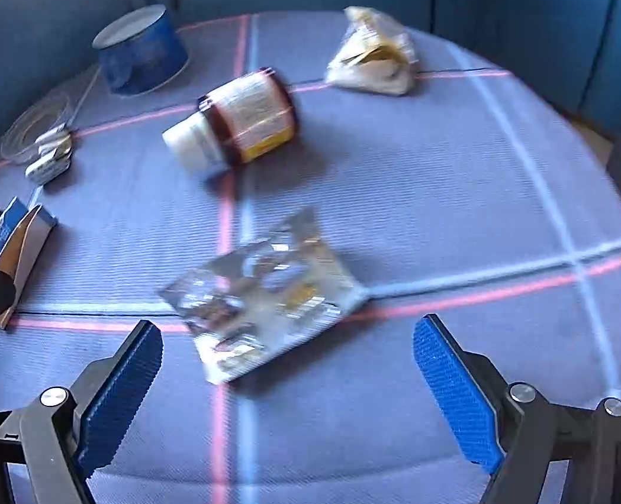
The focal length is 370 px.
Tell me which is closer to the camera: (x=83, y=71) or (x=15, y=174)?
(x=15, y=174)

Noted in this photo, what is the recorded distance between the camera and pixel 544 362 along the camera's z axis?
0.418 feet

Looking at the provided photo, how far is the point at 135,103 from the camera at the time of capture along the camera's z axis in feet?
0.834

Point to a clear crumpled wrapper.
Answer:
[265,300]

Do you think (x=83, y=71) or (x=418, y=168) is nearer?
(x=418, y=168)

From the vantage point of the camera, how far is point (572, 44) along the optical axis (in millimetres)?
790

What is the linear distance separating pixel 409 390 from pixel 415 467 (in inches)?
1.24

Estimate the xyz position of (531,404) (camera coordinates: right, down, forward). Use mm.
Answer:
(52, 37, 69)

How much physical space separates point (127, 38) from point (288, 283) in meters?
0.231

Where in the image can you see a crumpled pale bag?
(371, 54)

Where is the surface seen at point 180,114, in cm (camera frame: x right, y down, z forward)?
(-9.3, -9.8, 23.6)

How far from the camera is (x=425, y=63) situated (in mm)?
234

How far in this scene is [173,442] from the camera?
12.9 centimetres

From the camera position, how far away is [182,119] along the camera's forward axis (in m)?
0.233

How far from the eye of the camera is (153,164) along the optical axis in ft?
0.697

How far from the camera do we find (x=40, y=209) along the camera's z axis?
18.0 cm

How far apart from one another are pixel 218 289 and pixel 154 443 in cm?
7.5

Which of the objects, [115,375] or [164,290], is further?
[164,290]

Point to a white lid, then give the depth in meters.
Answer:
(195, 147), 0.171 meters
